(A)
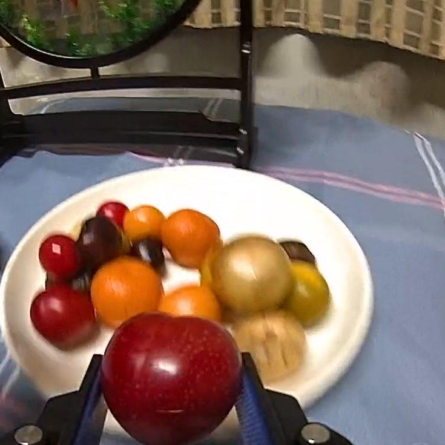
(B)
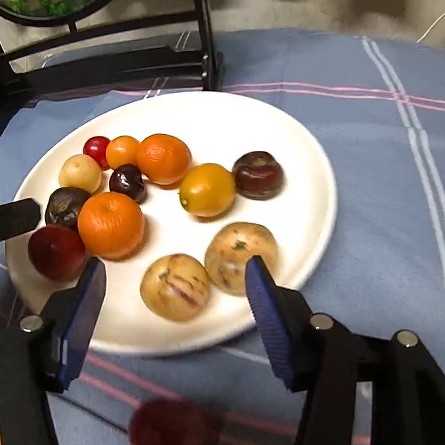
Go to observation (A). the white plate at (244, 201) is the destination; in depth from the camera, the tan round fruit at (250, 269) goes farther
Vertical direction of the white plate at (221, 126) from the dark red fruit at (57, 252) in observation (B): up
